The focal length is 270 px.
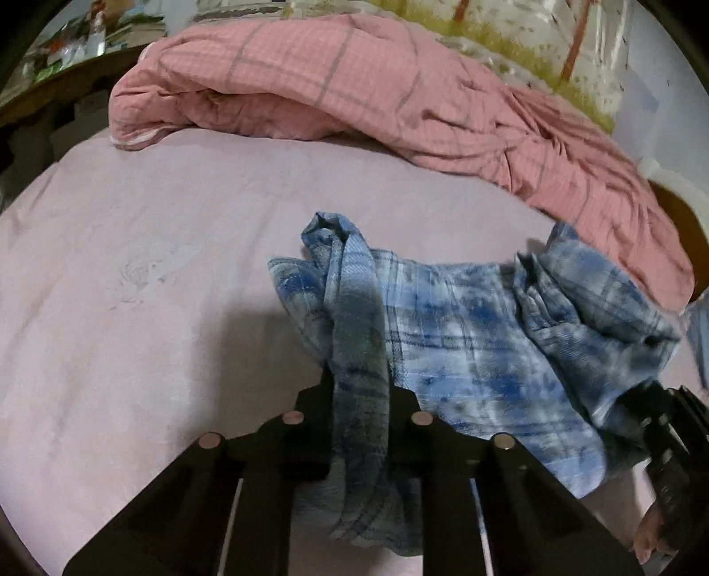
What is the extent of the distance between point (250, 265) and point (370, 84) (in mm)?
280

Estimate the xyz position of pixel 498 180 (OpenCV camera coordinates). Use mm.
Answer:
(261, -206, 408)

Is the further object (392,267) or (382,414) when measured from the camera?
(392,267)

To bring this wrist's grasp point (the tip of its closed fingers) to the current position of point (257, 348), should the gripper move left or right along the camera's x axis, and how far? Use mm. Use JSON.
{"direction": "left", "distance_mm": 50}

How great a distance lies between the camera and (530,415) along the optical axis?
11.8 centimetres

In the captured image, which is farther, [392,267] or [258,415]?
[392,267]

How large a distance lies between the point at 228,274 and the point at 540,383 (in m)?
0.209

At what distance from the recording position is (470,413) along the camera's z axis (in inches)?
4.65

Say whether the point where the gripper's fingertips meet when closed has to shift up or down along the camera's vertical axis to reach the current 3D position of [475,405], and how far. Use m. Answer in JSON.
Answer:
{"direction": "down", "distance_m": 0.021}

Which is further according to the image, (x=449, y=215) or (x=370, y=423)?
(x=449, y=215)

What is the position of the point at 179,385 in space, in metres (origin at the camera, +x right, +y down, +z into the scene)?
(-0.086, 0.044, 0.110)

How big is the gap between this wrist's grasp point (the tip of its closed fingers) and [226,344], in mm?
68

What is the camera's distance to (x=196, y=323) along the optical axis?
0.135 m

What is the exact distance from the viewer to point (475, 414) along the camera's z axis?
11.8cm

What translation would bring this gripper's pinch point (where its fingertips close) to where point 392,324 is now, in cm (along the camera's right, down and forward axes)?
(2.2, -1.9, 1.7)

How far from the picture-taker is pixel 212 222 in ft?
0.622

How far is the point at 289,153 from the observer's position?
0.296 meters

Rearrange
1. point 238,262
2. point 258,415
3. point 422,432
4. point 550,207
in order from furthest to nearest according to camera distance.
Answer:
point 550,207 → point 238,262 → point 258,415 → point 422,432

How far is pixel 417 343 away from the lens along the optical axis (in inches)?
5.61

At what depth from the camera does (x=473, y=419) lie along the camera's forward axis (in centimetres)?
11.6

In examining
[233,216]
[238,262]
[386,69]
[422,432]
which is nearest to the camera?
[422,432]

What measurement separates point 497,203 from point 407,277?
0.289 meters

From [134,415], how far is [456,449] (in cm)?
14.0

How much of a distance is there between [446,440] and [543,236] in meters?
0.397

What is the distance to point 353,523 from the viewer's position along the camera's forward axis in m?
0.070

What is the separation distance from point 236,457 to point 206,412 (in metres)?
0.056

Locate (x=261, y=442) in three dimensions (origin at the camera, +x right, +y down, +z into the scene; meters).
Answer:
(-0.026, 0.042, 0.067)
